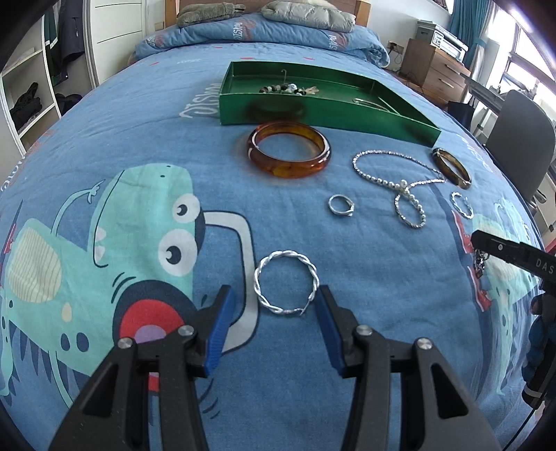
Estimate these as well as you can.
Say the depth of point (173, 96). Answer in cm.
25.4 cm.
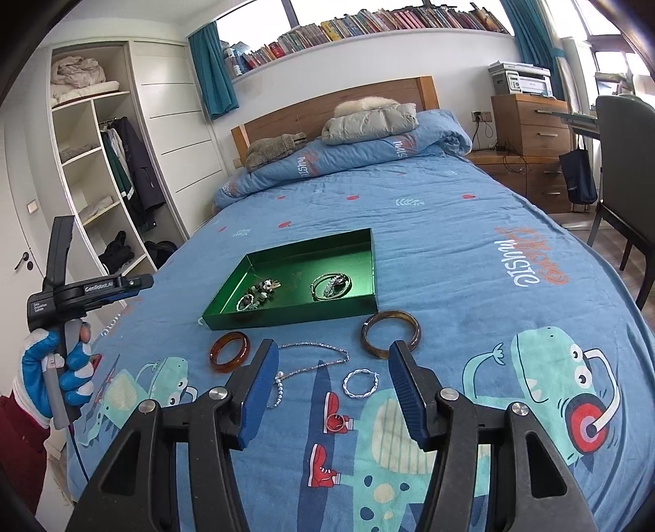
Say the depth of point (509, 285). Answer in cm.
30.6 cm.
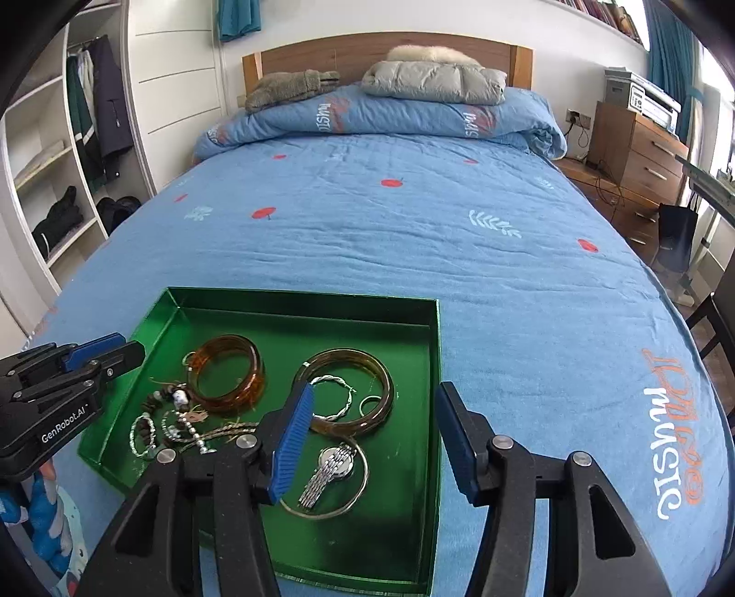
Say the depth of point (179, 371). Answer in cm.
22.3 cm.
